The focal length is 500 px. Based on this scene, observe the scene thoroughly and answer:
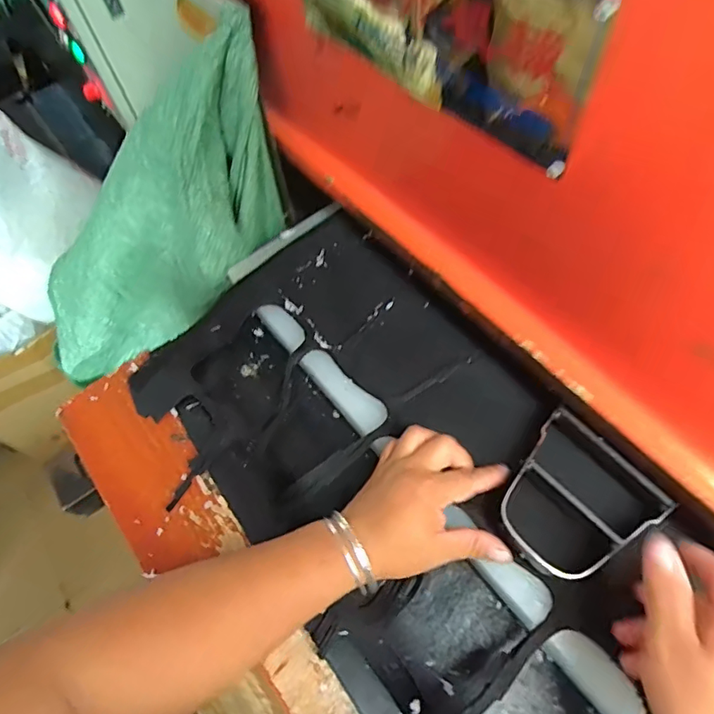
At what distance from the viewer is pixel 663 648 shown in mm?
289

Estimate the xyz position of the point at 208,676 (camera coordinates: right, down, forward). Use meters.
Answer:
(-0.095, 0.204, 0.324)

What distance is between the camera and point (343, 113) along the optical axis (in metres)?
0.471

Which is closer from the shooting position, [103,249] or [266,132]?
[266,132]

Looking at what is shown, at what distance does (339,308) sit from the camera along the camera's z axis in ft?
1.733

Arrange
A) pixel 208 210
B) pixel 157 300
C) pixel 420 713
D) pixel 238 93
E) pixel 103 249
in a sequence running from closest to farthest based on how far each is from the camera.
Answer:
pixel 420 713 → pixel 238 93 → pixel 208 210 → pixel 103 249 → pixel 157 300

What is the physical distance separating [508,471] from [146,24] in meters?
0.980

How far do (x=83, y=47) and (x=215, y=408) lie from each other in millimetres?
753

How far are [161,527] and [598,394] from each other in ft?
1.273

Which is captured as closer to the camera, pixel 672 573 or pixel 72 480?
pixel 672 573

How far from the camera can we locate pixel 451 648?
1.337 feet

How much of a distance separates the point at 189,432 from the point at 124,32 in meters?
0.783

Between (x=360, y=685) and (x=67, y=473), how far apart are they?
1.179ft

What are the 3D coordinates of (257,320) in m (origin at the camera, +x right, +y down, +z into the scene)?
(-0.113, -0.042, 0.565)

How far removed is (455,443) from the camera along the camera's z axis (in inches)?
16.29

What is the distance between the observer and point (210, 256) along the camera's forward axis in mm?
584

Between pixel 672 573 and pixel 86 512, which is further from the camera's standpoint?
pixel 86 512

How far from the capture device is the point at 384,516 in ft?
1.224

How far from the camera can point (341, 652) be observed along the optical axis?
0.390 meters

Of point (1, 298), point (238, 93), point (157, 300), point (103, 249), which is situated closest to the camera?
point (238, 93)

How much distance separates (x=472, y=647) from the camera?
0.408 meters

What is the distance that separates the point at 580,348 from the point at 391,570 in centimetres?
22.3

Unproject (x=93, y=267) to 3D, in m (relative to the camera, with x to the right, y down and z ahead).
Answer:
(-0.368, -0.125, 0.689)
